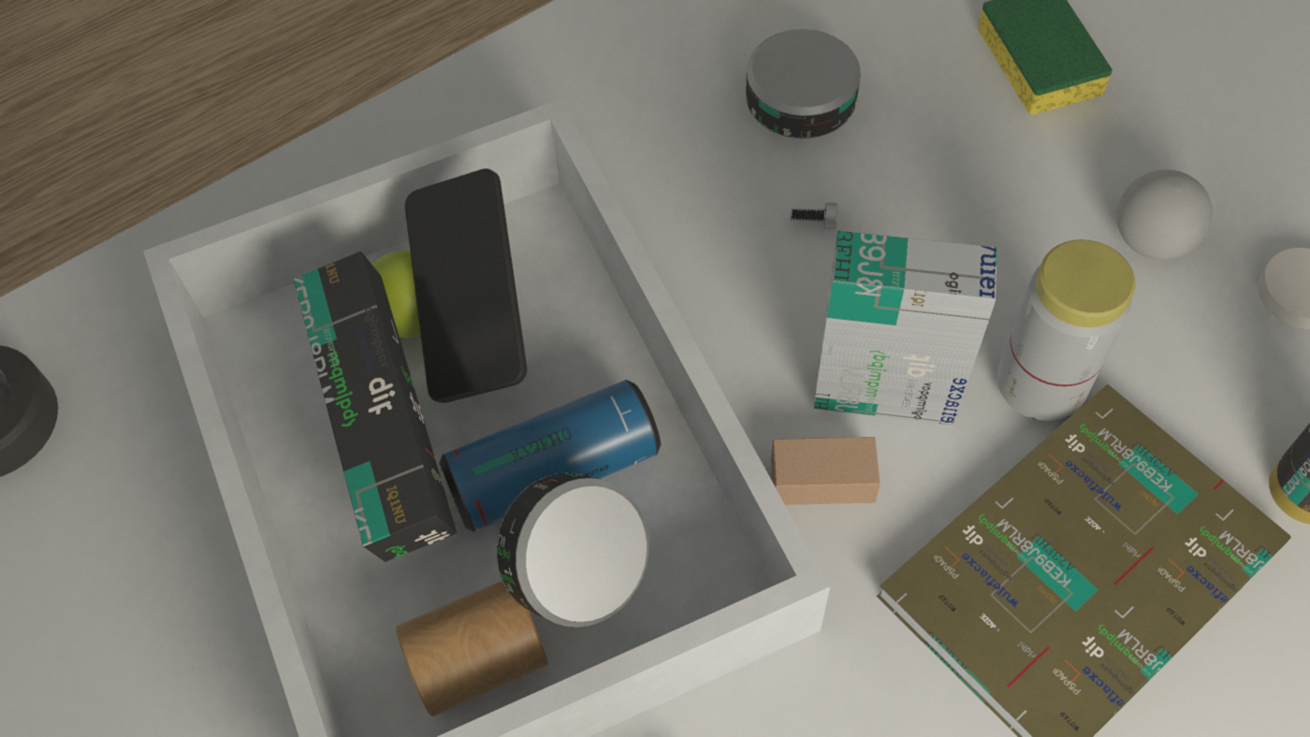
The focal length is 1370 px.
Of point (x=1149, y=349) and the cylinder seen at (x=470, y=647), the more remote from the camera is point (x=1149, y=349).
The can seen at (x=550, y=447) lies at roughly 33.3 in from the camera.
The bolt seen at (x=818, y=214) is at a depth of 38.6 in.
